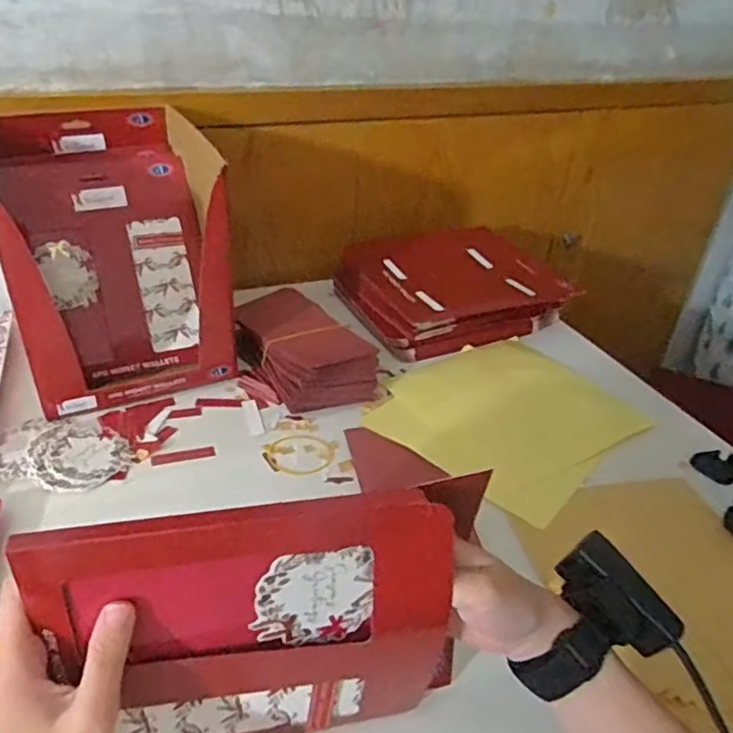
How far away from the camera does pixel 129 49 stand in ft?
2.31

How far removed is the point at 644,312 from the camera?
56.36 inches

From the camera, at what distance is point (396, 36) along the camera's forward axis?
83.7 centimetres

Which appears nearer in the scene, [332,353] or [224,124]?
[332,353]

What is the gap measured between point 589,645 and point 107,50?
2.421 feet

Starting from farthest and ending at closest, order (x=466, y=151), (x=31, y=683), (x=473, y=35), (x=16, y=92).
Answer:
1. (x=466, y=151)
2. (x=473, y=35)
3. (x=16, y=92)
4. (x=31, y=683)

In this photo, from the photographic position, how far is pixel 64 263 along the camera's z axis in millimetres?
651

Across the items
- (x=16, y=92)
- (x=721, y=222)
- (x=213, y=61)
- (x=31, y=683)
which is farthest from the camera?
(x=721, y=222)

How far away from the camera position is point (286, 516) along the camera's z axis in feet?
0.98

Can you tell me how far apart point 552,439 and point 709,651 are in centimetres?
23.7

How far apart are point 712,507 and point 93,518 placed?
0.55m

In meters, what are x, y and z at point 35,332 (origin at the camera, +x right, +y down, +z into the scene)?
(-0.303, -0.031, 0.561)

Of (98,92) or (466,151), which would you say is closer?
(98,92)

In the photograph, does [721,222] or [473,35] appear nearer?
[473,35]

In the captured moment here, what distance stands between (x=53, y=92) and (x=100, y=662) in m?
0.64

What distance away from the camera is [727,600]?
0.49 m

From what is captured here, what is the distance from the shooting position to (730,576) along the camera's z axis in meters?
0.51

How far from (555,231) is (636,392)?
1.581ft

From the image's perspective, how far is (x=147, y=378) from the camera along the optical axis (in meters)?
0.66

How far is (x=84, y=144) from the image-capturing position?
0.71m

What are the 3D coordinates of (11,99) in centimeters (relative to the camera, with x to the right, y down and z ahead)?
(-38.1, -28.6, 66.1)

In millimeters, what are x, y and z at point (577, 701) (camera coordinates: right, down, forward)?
(120, 191, 357)

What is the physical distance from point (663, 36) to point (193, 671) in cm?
117.1
